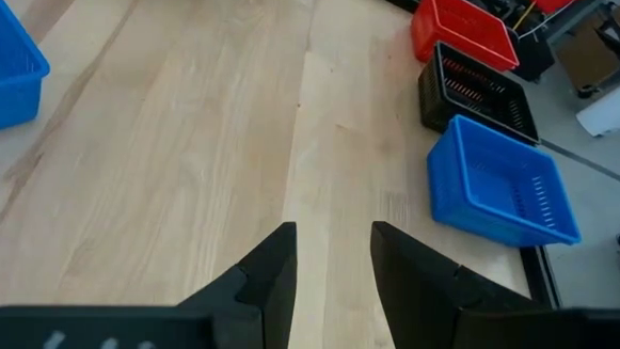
### distance camera the spot at (167, 299)
23.2 cm

### Depth reading at the spot at (134, 260)?
23.5 cm

### Which sits in front relative to the camera, the spot at (248, 63) or the spot at (319, 223)?
the spot at (319, 223)

### the depth at the spot at (44, 81)?
26.7 cm

